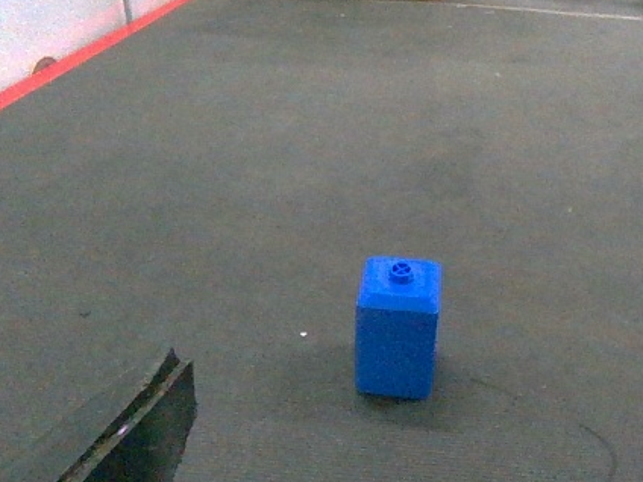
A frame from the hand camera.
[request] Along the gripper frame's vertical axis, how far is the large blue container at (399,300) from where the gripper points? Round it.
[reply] You'd move 5 in down.
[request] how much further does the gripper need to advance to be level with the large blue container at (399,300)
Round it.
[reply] Estimated 7 in.
